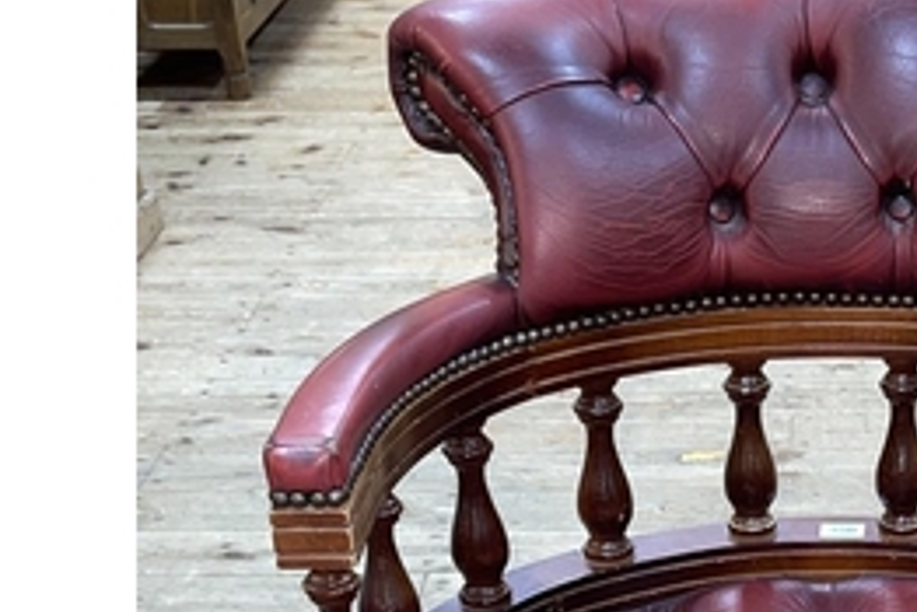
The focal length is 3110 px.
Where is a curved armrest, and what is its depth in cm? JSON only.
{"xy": [376, 386], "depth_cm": 156.7}
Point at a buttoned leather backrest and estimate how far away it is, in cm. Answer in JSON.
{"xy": [817, 124], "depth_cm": 170.7}
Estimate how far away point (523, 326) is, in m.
1.70
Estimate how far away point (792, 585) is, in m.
1.77
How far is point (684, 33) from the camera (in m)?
1.70
